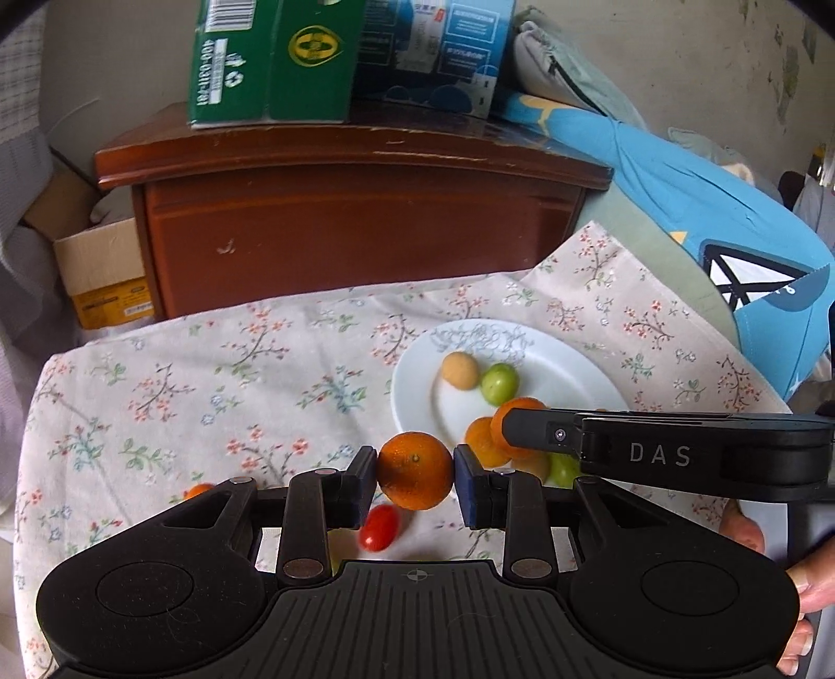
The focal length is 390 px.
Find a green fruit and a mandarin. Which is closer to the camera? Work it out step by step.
Green fruit: pixel (500, 383), depth ≈ 28.1 cm
Mandarin: pixel (416, 470), depth ≈ 14.3 cm
Depths: 14.3 < 28.1
Answer: mandarin
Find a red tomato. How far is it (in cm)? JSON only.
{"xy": [378, 534], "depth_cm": 19.8}
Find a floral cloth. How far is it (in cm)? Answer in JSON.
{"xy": [271, 390], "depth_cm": 27.1}
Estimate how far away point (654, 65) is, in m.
0.673
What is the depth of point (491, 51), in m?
0.400
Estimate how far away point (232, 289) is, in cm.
30.4
